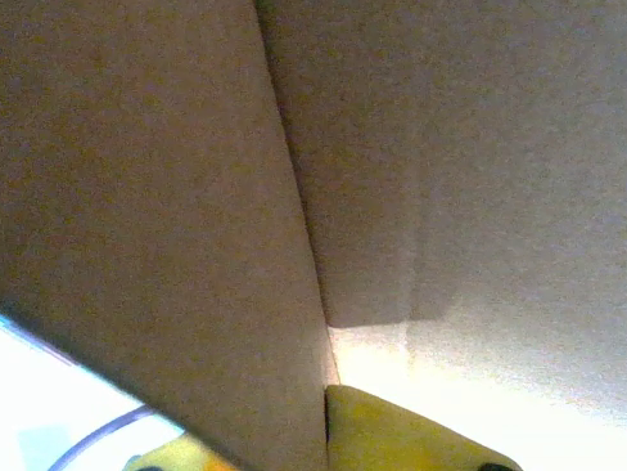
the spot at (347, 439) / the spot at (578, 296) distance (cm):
4.7
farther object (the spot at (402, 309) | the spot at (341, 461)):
spot at (402, 309)
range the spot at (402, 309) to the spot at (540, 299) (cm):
2.6
